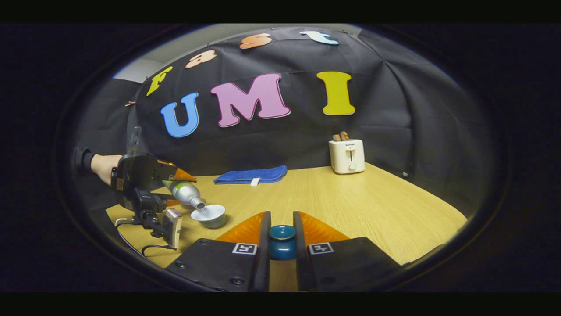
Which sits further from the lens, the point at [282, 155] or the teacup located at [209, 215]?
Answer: The point at [282, 155].
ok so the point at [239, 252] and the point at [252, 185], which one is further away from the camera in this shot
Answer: The point at [252, 185].
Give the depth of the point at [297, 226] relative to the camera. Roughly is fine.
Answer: 108mm.
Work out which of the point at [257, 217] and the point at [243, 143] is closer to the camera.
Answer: The point at [257, 217].
